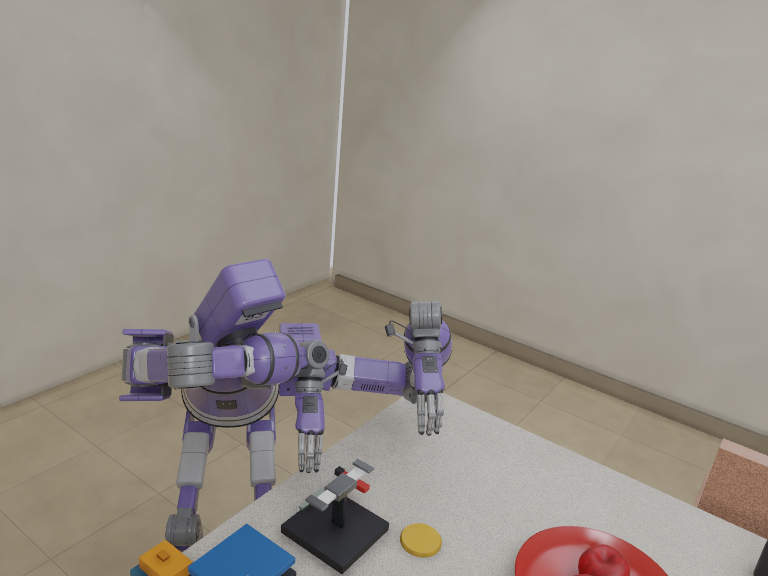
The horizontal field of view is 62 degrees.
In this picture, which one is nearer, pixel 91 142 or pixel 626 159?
pixel 91 142

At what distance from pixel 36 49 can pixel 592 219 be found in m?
2.582

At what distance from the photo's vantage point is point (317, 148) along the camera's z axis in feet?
13.188

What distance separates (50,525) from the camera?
7.416 ft

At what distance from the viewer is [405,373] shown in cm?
167.3

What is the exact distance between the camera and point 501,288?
3657mm

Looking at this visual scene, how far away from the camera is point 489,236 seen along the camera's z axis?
3612mm

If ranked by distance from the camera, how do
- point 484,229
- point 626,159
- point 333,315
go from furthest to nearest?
point 333,315
point 484,229
point 626,159

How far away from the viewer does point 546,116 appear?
127.31 inches

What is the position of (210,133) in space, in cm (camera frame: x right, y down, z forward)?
(-89.4, -79.7, 331.5)

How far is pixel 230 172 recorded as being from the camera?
11.495 feet

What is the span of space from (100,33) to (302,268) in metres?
1.937

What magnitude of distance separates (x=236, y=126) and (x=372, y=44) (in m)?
0.948

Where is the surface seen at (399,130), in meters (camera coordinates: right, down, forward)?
(0.091, -0.924, 3.773)

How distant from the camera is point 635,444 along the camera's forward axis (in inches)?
119.12

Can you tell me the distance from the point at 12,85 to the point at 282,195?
1647mm

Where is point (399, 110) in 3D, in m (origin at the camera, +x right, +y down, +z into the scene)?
(0.090, -1.031, 3.735)

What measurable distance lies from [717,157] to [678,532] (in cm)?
194.1

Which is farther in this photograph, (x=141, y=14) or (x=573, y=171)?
(x=573, y=171)

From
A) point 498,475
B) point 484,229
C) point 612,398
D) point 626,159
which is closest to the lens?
point 498,475

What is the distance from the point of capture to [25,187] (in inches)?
103.85

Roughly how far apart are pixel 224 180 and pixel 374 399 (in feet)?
4.699

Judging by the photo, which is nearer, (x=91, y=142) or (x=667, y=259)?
(x=91, y=142)
